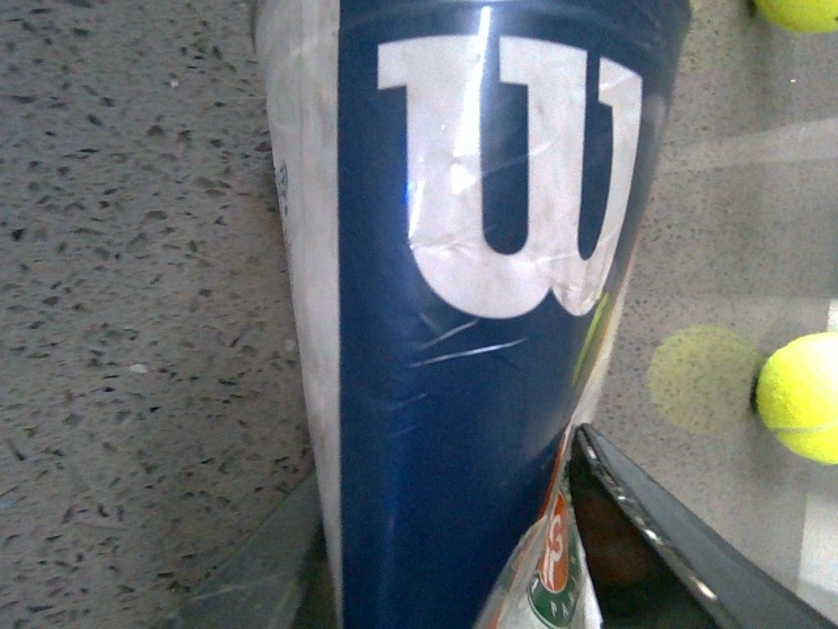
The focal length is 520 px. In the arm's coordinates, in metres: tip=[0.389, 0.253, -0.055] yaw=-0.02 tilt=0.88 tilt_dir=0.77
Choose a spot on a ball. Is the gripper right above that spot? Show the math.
Ball: at (795, 392)
Spot straight below the gripper: (357, 417)
Gap right in the picture ≈ 0.241 m
Gap up in the picture ≈ -0.001 m
Picture right, in the arm's axes = (cos(yaw), sin(yaw)) = (cos(-0.02), sin(-0.02)) = (1.000, -0.020)
Picture up, in the arm's axes = (-sin(yaw), cos(yaw)) = (0.020, 1.000)
Move = gap right * picture right + gap up * picture up = 0.241 * (1.000, -0.020) + (-0.001) * (0.020, 1.000) = (0.241, -0.006) m
Target = tip + move = (0.389, 0.253) + (0.241, -0.006) = (0.630, 0.247) m
Length of the move = sqrt(0.241^2 + (-0.006)^2) = 0.241 m
Lined up (within 0.02 m)? 0.241 >= 0.02, so no
